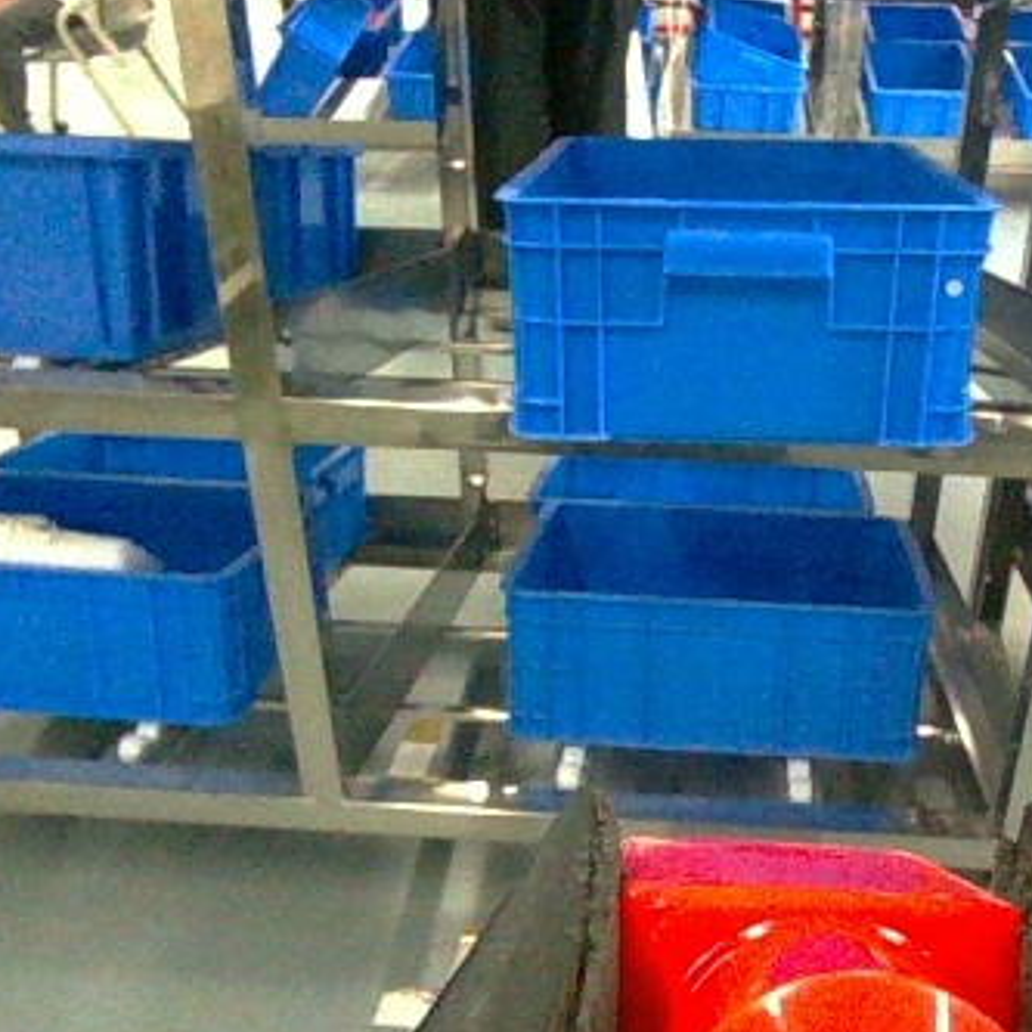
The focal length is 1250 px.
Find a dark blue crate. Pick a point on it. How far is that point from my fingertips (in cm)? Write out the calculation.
Where the fingertips would meet: at (791, 857), depth ≈ 10.1 cm
Dark blue crate: at (680, 630), depth ≈ 121.2 cm
Forward = object depth - fingertip depth = 121.2 - 10.1 = 111.1 cm
Right of the fingertips ≈ -1.0 cm
Down from the fingertips ≈ 3.1 cm
Straight-line distance = √(forward² + right² + down²) = √(111.1² + (-1.0)² + 3.1²) = 111.1 cm
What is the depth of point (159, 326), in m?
1.06
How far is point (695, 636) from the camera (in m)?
1.21
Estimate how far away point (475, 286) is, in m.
1.64
